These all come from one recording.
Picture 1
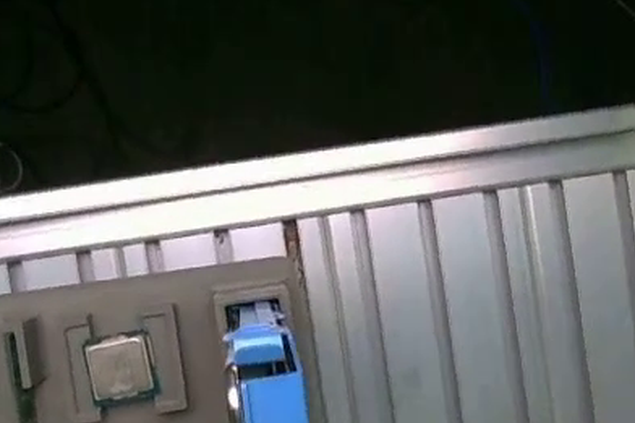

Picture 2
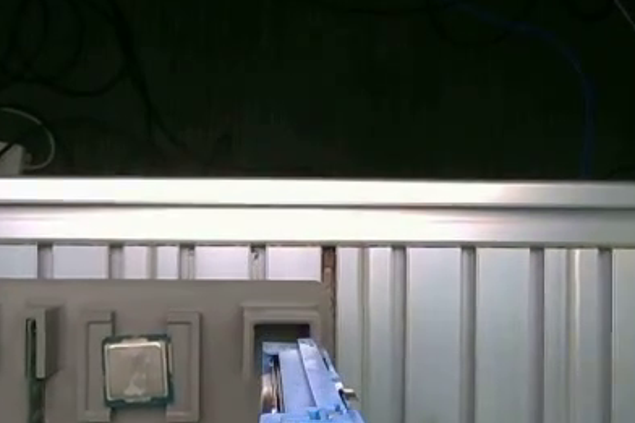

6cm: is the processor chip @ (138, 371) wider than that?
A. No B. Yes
A.
